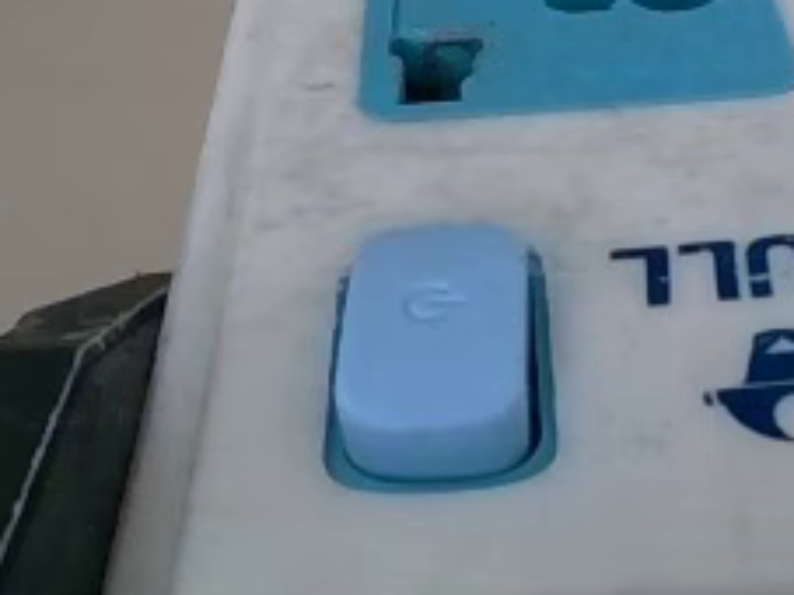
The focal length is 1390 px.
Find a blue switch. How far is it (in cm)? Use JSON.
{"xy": [438, 313], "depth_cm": 7.5}
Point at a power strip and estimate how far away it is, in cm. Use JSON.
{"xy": [638, 488], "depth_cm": 7.0}
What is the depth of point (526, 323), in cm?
7.5
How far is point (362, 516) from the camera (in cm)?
6.9
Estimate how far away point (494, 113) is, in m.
0.097
